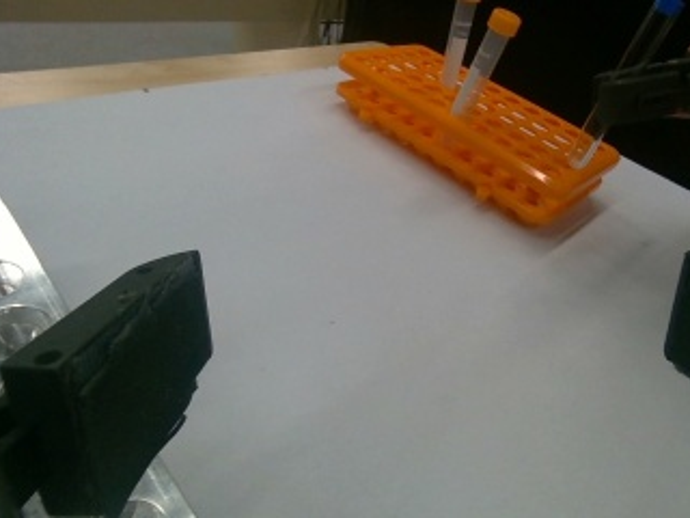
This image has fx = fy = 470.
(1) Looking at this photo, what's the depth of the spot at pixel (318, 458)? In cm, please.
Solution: 20.0 centimetres
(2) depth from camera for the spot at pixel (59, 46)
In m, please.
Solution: 1.404 metres
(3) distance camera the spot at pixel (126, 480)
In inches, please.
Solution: 2.7 inches
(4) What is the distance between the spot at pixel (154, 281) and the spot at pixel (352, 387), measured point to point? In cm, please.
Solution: 16.5 centimetres
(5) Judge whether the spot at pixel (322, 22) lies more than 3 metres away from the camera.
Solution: No
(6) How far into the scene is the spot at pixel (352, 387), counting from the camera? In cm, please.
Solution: 22.8 centimetres
